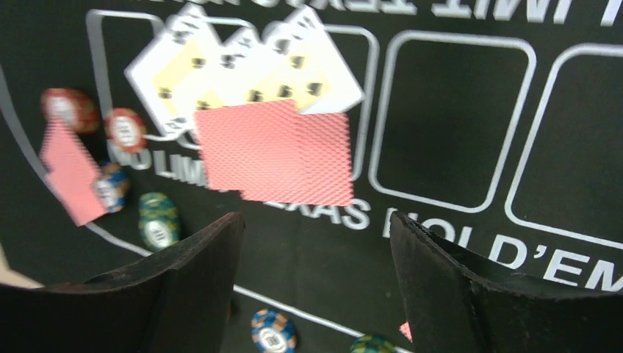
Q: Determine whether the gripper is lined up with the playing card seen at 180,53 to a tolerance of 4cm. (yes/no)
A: no
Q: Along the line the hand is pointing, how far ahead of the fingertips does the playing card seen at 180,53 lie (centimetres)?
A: 14.0
